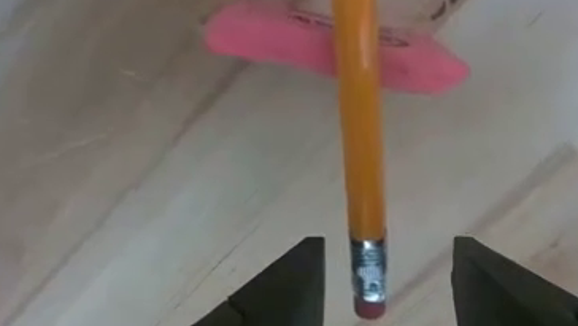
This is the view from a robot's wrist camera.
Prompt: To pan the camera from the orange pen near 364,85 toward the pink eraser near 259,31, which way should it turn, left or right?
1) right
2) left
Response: 2) left

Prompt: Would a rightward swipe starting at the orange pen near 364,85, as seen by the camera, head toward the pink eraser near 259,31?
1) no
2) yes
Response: 1) no

